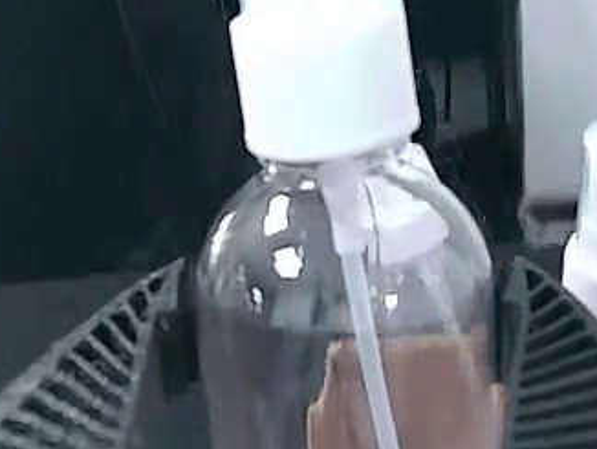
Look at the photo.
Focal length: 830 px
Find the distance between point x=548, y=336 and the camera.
It's roughly 11 centimetres from the lens.
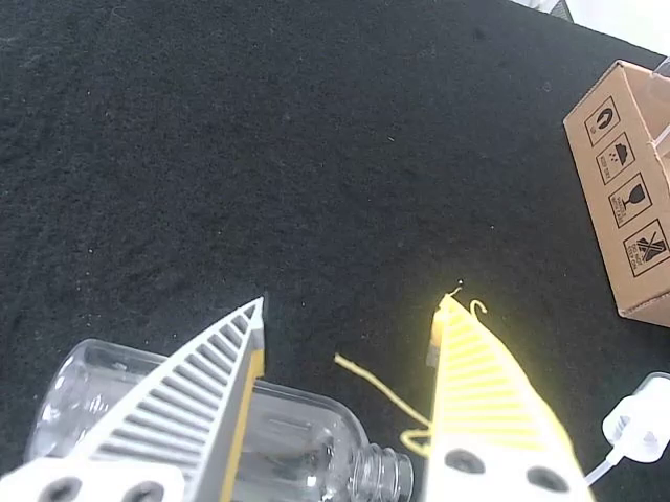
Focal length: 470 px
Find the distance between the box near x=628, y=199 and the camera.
It's roughly 26 centimetres from the lens.
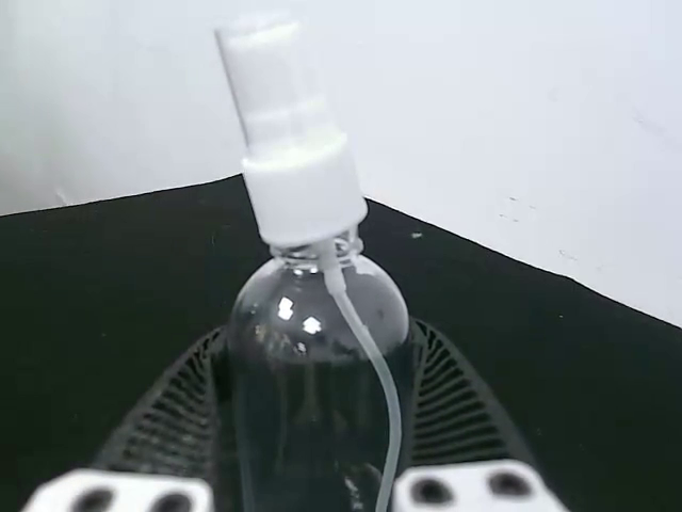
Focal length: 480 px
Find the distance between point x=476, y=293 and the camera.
It's roughly 32 centimetres from the lens.
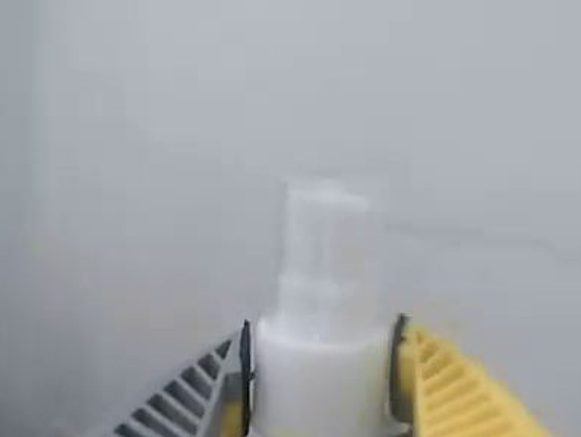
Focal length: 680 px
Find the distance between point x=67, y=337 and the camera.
It's roughly 135 centimetres from the lens.
